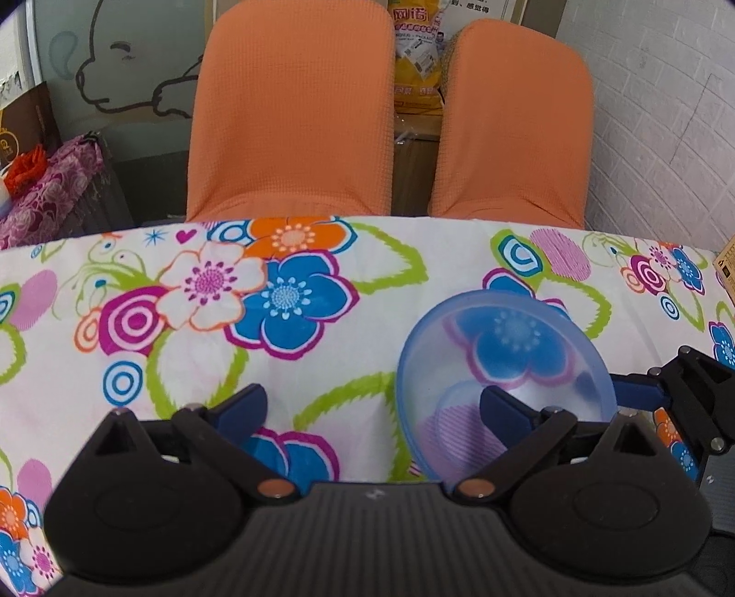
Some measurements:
A string stretched from the spot at pixel (x=474, y=182) to the spot at pixel (x=267, y=209) would measure 41 centimetres.
Along the camera's viewing axis, the spot at pixel (x=622, y=233) is 69 centimetres out.
The estimated depth of the spot at pixel (x=474, y=182) from the camera is 64 centimetres.
When the spot at pixel (x=327, y=348) and the spot at pixel (x=267, y=209) are compared by camera distance, the farther is the spot at pixel (x=267, y=209).
The photo places the spot at pixel (x=670, y=295) at a depth of 24 centimetres.
